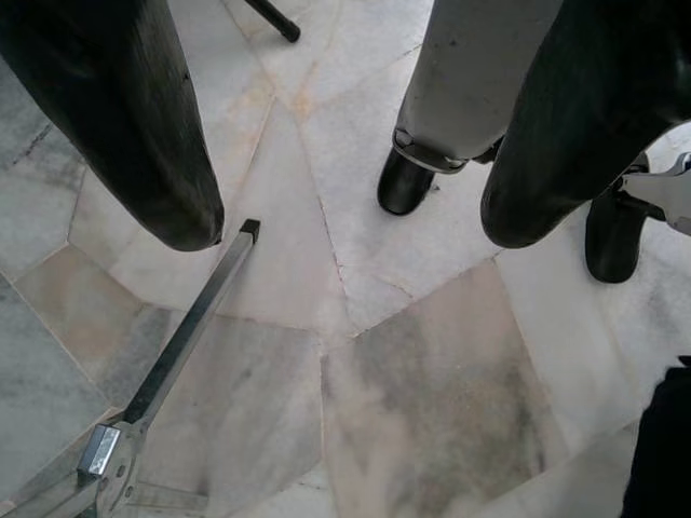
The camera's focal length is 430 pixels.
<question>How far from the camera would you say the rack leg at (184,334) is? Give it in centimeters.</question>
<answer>Roughly 45cm.</answer>
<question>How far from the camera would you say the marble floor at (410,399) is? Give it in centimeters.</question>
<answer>Roughly 62cm.</answer>
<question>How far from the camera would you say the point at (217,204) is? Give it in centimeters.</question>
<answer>Roughly 10cm.</answer>
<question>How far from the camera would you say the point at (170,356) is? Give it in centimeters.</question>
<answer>Roughly 42cm.</answer>
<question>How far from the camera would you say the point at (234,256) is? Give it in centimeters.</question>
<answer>Roughly 58cm.</answer>
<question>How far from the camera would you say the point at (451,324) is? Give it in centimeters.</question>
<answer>Roughly 62cm.</answer>
